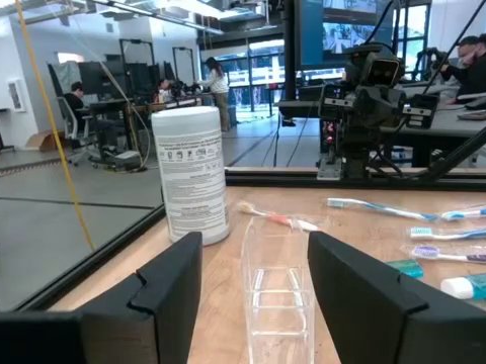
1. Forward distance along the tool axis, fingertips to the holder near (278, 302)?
About 21.2 centimetres.
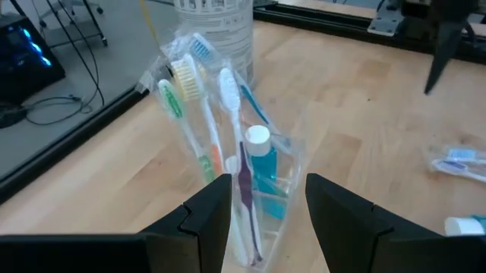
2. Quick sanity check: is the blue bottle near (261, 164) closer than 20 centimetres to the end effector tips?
Yep.
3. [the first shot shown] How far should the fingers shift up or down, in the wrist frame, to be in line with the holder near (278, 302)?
Down: 20.1 centimetres.
